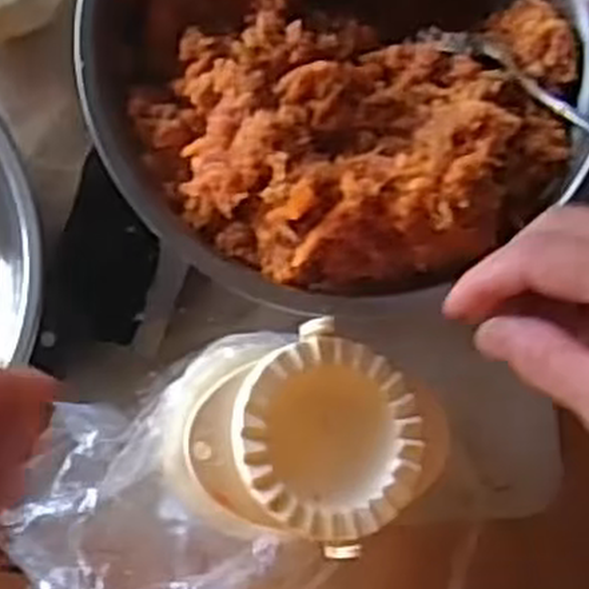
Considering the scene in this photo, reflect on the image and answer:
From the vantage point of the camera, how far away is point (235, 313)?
45.1 centimetres

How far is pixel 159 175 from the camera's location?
0.412 metres

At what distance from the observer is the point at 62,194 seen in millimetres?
462

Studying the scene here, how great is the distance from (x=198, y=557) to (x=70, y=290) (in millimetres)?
137

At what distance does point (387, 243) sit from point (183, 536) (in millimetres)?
142

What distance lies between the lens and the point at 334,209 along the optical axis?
385mm

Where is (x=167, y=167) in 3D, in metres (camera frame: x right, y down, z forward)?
(-0.053, -0.053, 0.412)

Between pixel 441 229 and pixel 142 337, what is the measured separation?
145 mm

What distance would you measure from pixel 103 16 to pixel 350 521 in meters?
0.233

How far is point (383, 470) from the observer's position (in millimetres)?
394

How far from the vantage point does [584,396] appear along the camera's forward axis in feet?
1.082

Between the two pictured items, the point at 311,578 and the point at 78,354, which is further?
the point at 78,354

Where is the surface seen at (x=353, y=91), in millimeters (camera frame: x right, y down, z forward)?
(24, -86, 426)

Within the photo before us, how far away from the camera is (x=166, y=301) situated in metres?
0.449

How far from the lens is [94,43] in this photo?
420mm

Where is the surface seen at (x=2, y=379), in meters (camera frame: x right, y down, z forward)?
(-0.084, 0.024, 0.278)

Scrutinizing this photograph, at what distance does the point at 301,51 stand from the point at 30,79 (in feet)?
0.454

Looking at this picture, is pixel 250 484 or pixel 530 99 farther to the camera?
pixel 530 99

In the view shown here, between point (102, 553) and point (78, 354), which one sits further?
point (78, 354)

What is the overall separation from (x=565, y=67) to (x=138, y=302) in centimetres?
21.2

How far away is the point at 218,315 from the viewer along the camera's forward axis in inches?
17.73
